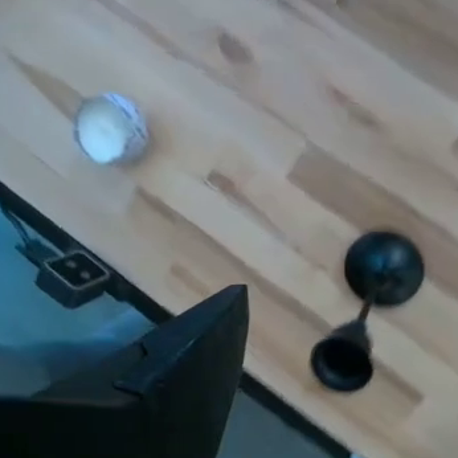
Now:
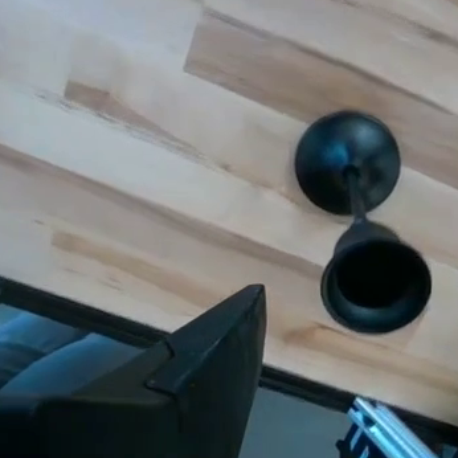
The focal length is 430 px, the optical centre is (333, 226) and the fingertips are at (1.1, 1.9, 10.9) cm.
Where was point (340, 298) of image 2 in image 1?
[320, 362]
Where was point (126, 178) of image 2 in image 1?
[229, 239]
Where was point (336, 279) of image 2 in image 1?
[322, 352]
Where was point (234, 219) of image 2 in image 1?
[292, 285]
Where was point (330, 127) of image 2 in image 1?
[376, 241]
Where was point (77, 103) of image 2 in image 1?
[213, 185]
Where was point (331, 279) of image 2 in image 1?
[318, 350]
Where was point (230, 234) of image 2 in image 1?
[287, 295]
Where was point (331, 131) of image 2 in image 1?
[376, 244]
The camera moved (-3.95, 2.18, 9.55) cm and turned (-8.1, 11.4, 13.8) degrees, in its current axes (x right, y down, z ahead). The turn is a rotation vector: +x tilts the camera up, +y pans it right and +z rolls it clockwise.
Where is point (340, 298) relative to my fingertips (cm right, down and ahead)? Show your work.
Match in image 1: (320, 362)
Lens distortion: small
Without the rotation = (320, 362) rotated by (8.1, -11.4, -13.8) degrees = (261, 309)
Shift in x = 261 − 340 = -79 px
Pixels from centre = 261 − 333 = -72 px
Depth = (focal length × move right − pixels from centre × move ahead) / shift = (430 × (-3.95) − (-72) × 9.55) / (-79) = (-1698.5 − (-687.6)) / (-79) = -1010.9 / (-79) = 12.8 cm
Right of the camera = (x − centre x) × depth / focal length = (340 − 333) × 12.8 / 430 = 0.2 cm
Down from the camera = (y − centre y) × depth / focal length = (298 − 226) × 12.8 / 430 = 2.1 cm
Offset = (right, down, depth) − fingertips = (0.2, 2.1, 12.8) − (1.1, 1.9, 10.9) = (-0.9, 0.2, 1.9) cm
Between the fingers? no
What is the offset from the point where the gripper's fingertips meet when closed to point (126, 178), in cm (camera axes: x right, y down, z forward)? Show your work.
Match in image 1: (229, 239)
Lens distortion: small
Without the rotation = (229, 239) rotated by (8.1, -11.4, -13.8) degrees = (132, 214)
Shift in y = 214 − 178 = 36 px
Pixels from centre = 214 − 226 = -12 px
Depth = (focal length × move down − pixels from centre × move ahead) / shift = (430 × 2.18 − (-12) × 9.55) / 36 = (937.4 − (-114.6)) / 36 = 1052 / 36 = 29.2 cm
Right of the camera = (x − centre x) × depth / focal length = (126 − 333) × 29.2 / 430 = -14.1 cm
Down from the camera = (y − centre y) × depth / focal length = (178 − 226) × 29.2 / 430 = -3.3 cm
Offset = (right, down, depth) − fingertips = (-14.1, -3.3, 29.2) − (1.1, 1.9, 10.9) = (-15.2, -5.2, 18.3) cm
Between the fingers? no
